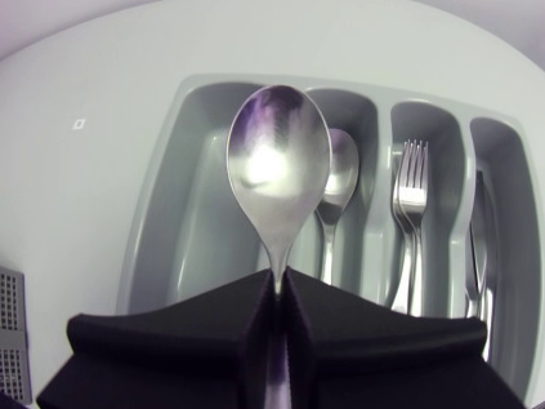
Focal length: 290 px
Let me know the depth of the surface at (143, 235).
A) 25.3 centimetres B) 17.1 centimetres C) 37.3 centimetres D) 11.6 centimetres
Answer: B)
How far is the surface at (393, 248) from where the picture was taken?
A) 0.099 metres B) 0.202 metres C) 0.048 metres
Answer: B)
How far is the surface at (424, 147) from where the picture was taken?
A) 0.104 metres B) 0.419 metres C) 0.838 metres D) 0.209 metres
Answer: D)
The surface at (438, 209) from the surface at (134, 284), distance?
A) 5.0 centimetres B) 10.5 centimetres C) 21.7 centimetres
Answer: C)
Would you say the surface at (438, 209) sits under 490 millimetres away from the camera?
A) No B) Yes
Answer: B)
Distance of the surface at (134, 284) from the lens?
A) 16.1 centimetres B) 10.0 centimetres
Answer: A)
